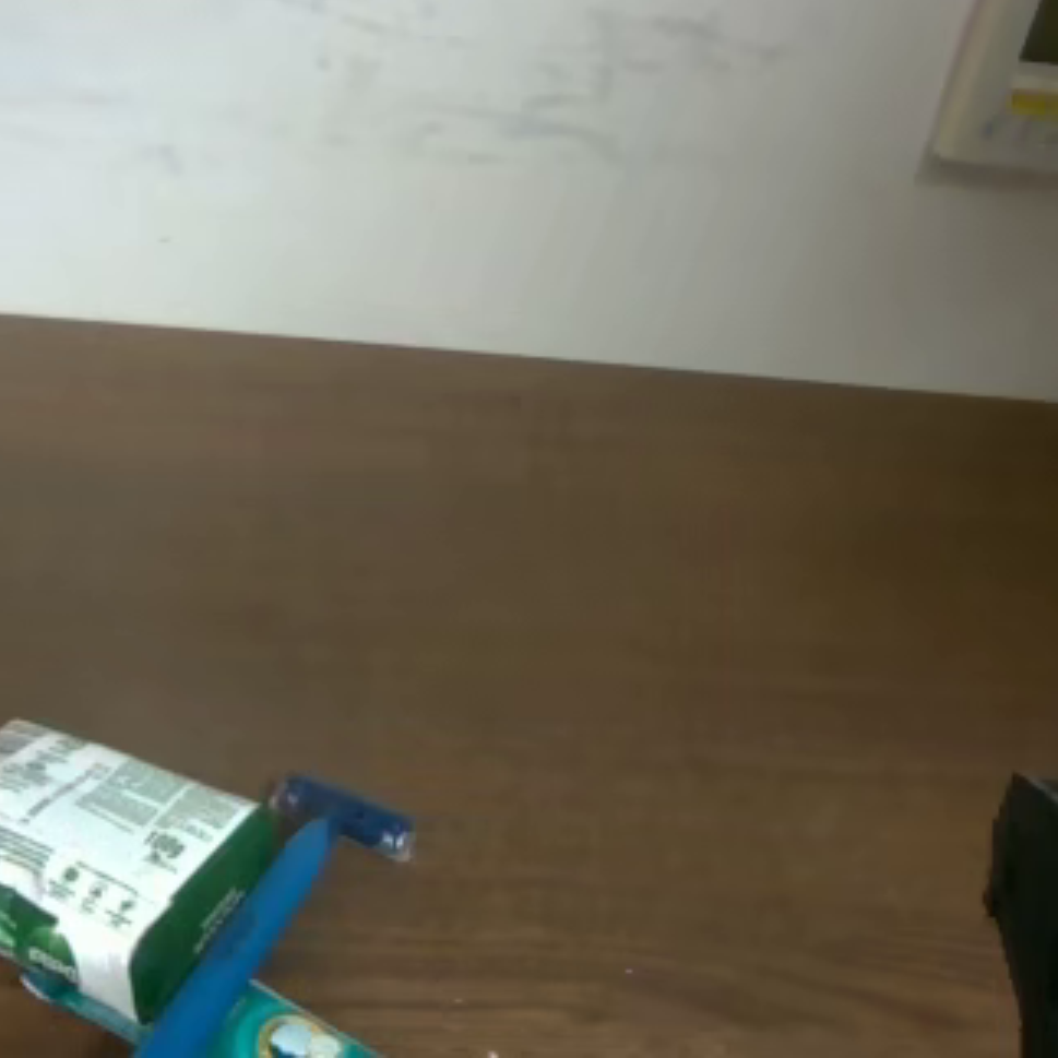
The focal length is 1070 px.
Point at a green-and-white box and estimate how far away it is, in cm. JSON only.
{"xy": [83, 859], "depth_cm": 24.7}
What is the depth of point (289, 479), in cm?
48.2
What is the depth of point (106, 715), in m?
0.340
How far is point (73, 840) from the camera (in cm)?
25.2
